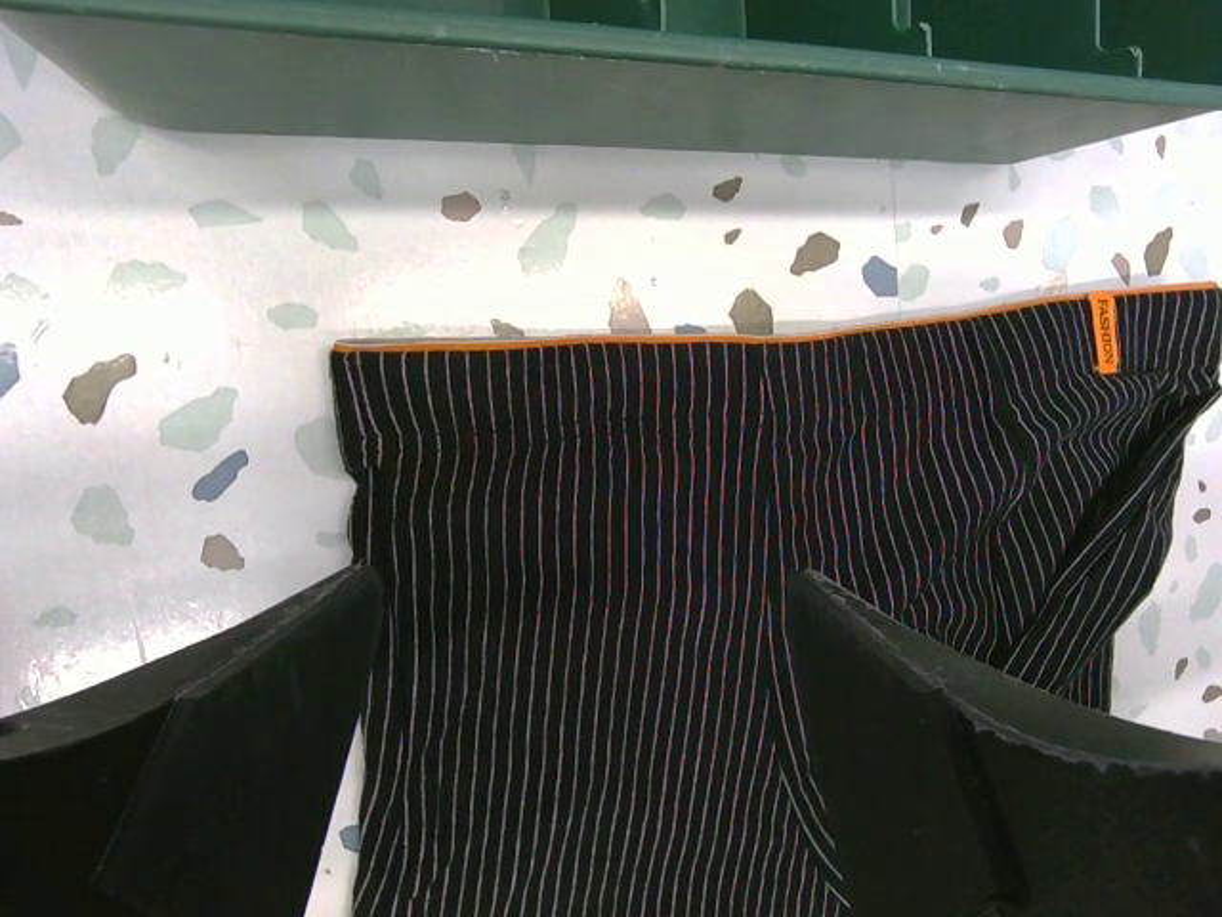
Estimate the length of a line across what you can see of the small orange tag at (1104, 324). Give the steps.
True size ≈ 2.8 cm
Endpoints: (1102, 296), (1109, 374)
Size in pixels = √((1109 - 1102)² + (374 - 296)²) = 78 px
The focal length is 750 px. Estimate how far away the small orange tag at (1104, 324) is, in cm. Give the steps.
Depth = focal length · true size / size in pixels = 750 · 2.8 / 78 = 26.9 cm
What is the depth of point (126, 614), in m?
0.183
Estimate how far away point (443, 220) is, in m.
0.198
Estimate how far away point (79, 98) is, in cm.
16.9
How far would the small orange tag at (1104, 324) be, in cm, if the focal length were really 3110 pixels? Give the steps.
Depth = focal length · true size / size in pixels = 3110 · 2.8 / 78 = 111.6 cm
